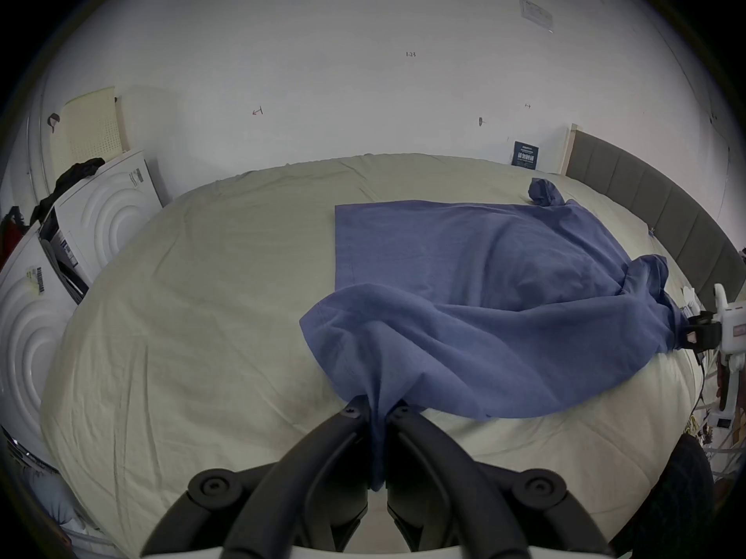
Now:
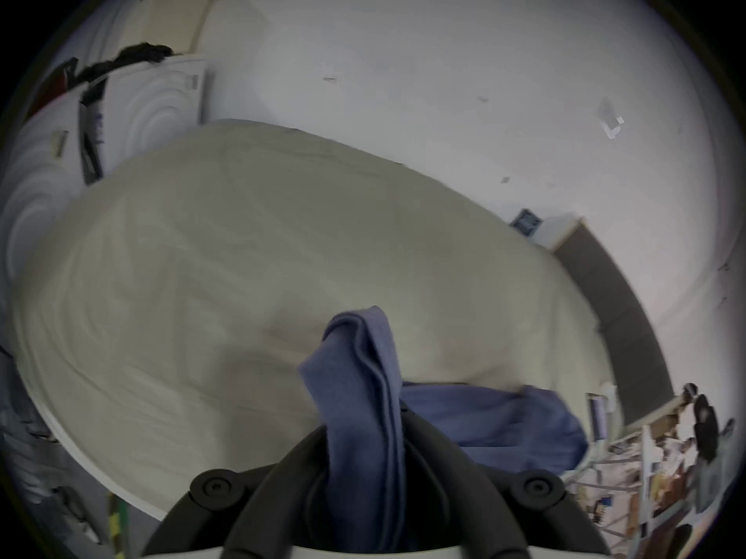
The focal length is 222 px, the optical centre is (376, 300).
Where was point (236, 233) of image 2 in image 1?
[184, 295]
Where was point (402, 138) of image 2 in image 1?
[355, 129]
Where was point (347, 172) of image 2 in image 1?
[307, 183]
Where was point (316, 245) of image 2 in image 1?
[270, 269]
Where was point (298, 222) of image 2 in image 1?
[249, 253]
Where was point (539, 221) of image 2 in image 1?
[536, 149]
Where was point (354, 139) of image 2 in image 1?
[310, 153]
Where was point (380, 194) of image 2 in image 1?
[348, 186]
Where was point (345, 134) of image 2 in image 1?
[298, 152]
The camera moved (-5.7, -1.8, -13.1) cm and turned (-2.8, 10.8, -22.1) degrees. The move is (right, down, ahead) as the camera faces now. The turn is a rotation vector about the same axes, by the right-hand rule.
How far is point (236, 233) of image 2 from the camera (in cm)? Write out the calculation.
Same point in image 1: (184, 295)
Lens distortion: too large to triangulate
Depth ≈ 32.0 cm
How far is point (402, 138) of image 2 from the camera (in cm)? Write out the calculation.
Same point in image 1: (355, 129)
Lens distortion: too large to triangulate
Depth ≈ 85.3 cm
